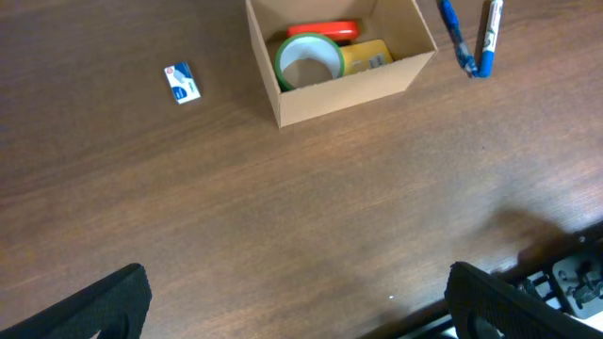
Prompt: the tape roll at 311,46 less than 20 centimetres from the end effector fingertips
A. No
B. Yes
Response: A

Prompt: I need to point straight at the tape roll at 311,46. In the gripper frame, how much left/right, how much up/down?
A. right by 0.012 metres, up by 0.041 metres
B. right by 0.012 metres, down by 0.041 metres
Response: A

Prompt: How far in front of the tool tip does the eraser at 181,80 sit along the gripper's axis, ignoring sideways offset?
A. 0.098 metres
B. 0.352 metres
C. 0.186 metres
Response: B

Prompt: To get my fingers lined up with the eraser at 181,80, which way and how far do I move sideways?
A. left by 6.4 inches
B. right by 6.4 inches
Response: A

